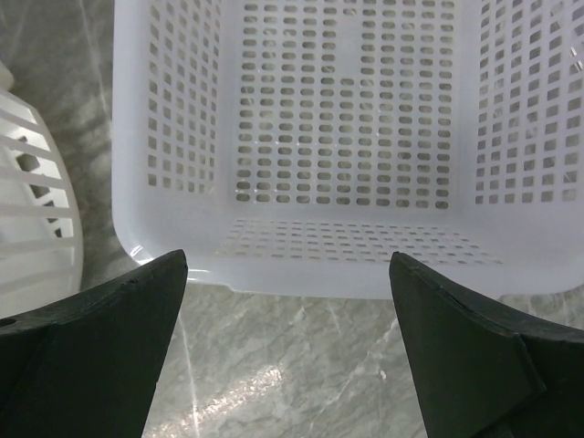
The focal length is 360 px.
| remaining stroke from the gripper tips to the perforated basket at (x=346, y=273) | 16 millimetres |
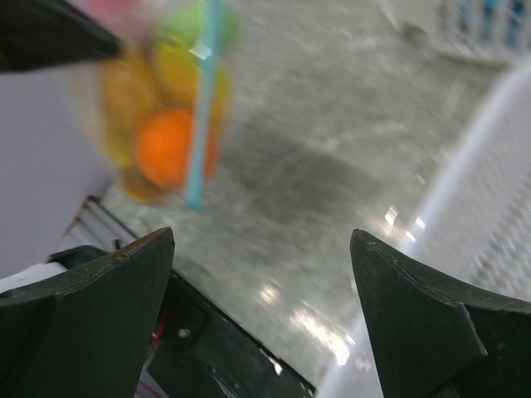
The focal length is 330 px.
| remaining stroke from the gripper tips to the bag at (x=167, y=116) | 143 millimetres |
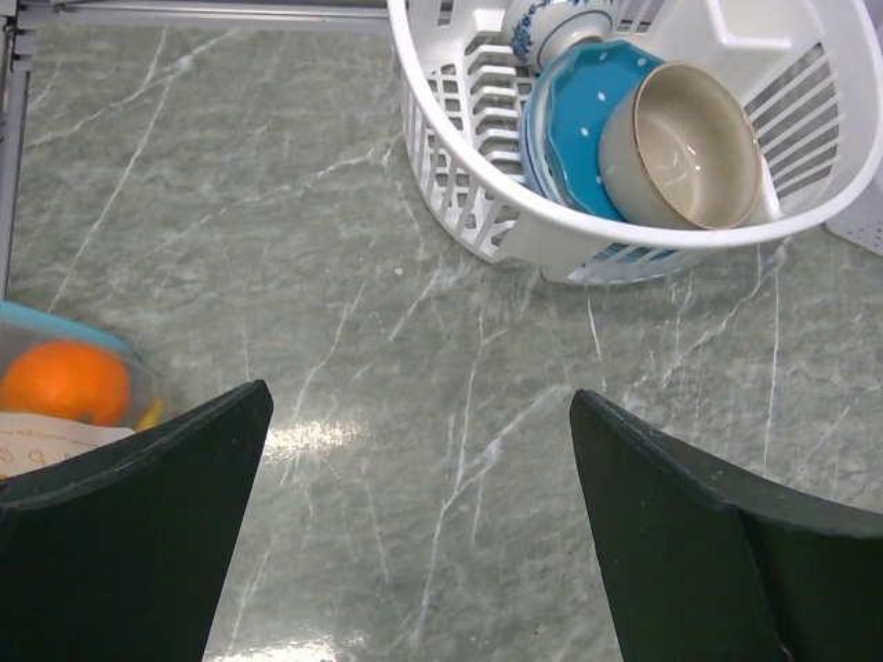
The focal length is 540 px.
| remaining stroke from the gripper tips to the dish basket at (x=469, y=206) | 274 millimetres |
